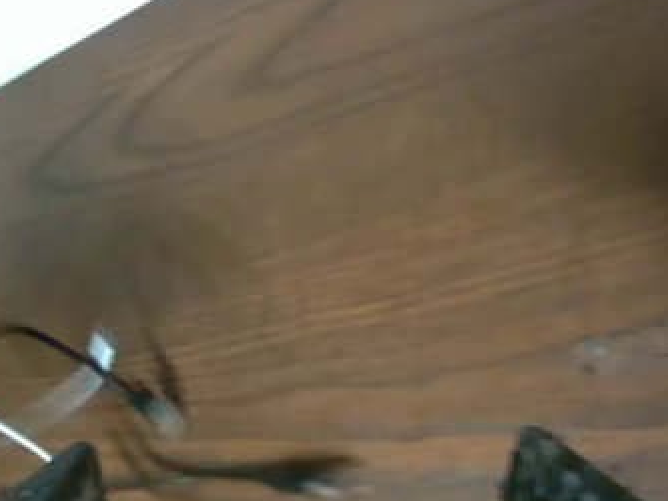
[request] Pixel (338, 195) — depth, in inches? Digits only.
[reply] 14
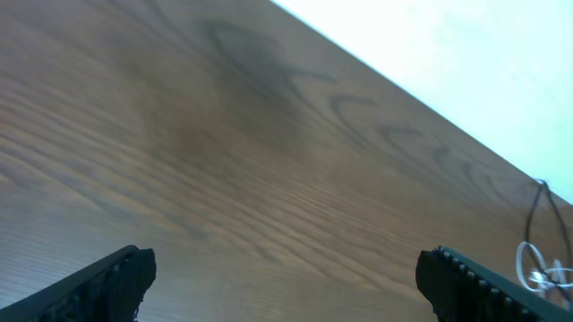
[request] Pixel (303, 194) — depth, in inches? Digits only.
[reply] 15
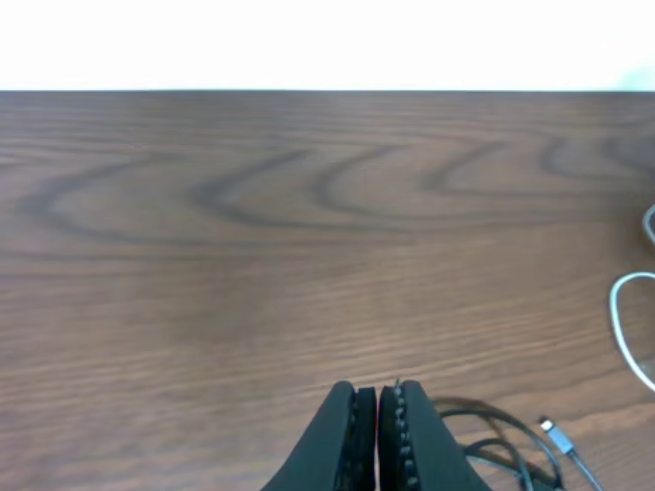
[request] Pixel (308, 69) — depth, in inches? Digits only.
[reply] 16
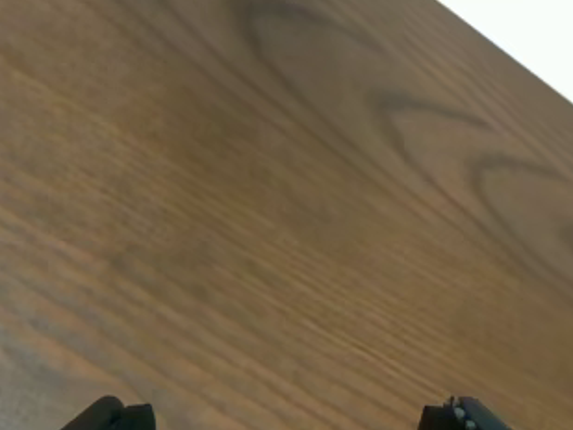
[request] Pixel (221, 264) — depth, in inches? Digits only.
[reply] 14
